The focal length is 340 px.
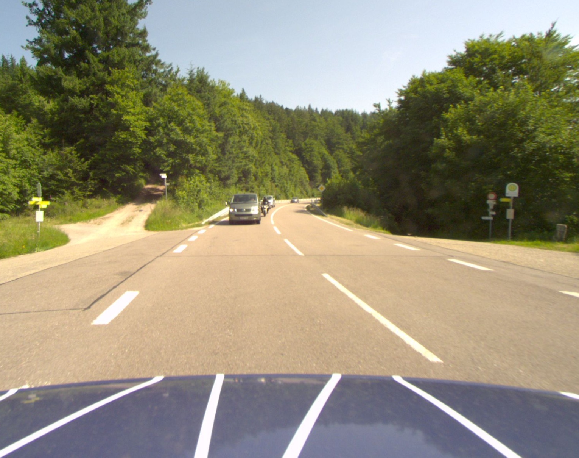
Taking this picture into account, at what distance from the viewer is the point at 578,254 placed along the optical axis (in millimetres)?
15378

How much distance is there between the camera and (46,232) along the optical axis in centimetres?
1414

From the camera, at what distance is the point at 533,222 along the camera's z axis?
2120 cm

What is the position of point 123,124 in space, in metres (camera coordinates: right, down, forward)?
(-14.42, -8.92, 26.85)

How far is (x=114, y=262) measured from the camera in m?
9.10

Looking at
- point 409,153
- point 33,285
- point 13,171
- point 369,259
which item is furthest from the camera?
point 409,153

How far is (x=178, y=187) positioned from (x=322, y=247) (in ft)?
75.9

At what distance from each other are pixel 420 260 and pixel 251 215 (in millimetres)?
12457

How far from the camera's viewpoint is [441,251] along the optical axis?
42.5 feet

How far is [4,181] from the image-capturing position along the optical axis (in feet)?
56.5

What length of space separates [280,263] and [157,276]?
10.4 ft

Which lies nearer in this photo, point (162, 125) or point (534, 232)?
point (534, 232)

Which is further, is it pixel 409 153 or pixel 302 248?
pixel 409 153

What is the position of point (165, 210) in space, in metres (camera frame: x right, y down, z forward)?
(-7.82, -1.13, 20.13)

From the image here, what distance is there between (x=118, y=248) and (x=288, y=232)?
8.01 m

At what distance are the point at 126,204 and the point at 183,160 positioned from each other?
6.40 meters

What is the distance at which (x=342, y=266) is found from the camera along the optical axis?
9037 millimetres

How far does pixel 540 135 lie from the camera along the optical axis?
20.4 m

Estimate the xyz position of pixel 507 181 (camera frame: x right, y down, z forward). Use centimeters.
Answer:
(1124, -266, 2117)

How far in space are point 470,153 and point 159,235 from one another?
1843 cm

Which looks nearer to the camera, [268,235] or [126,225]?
[268,235]

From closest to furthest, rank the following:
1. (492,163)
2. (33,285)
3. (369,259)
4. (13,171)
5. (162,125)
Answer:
(33,285), (369,259), (13,171), (492,163), (162,125)

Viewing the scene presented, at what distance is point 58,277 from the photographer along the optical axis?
24.3 feet
